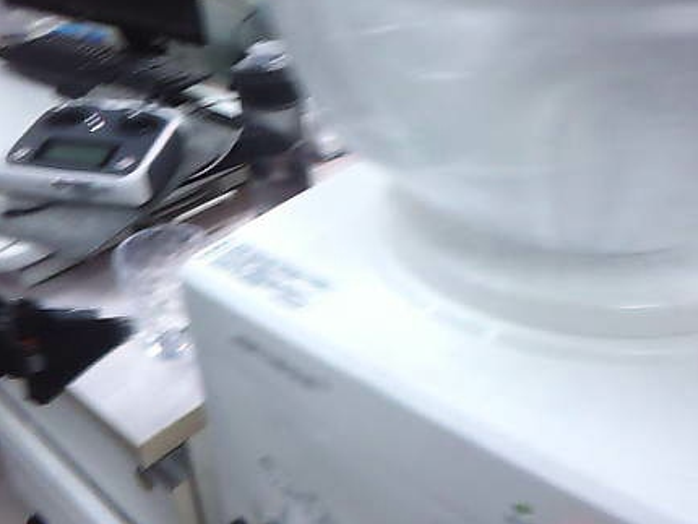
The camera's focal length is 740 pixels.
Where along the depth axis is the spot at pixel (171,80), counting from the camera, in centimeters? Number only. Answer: 104.0
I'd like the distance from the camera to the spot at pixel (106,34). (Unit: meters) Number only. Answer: 1.270
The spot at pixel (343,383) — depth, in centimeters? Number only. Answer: 31.6
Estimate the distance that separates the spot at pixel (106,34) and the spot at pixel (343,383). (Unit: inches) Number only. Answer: 44.7
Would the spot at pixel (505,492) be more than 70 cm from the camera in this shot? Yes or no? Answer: No.
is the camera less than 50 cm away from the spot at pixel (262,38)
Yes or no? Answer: No.
